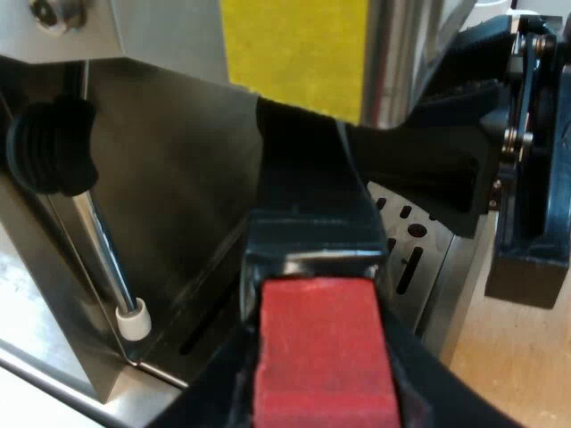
What's the depth of the slotted drip tray at x=416, y=259 in this frame (centimetres)? Round it. Number only.
Answer:
30
Need depth of the handle at x=308, y=201 from the camera. Use centimetres. Round it. Number only.
Answer:
11
Looking at this photo, what's the depth of the espresso machine at x=170, y=168 (centimetres)? Round it. Number only.
Answer:
23
